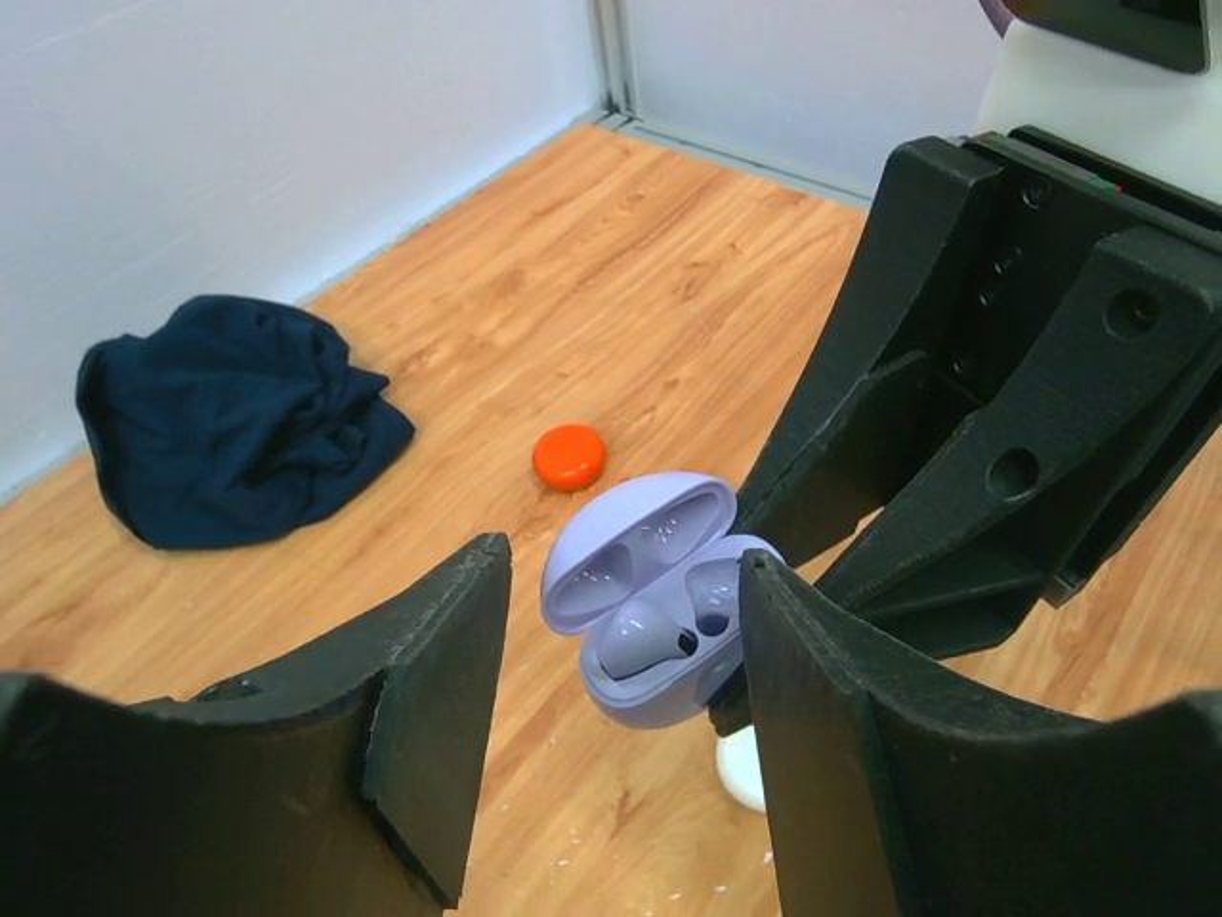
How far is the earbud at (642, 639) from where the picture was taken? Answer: Maybe 14.5 cm.
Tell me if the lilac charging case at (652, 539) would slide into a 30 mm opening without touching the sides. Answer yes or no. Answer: No.
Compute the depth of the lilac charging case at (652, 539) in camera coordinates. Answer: Estimated at 15.4 cm.
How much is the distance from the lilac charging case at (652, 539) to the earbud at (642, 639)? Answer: The distance is about 2.1 cm.
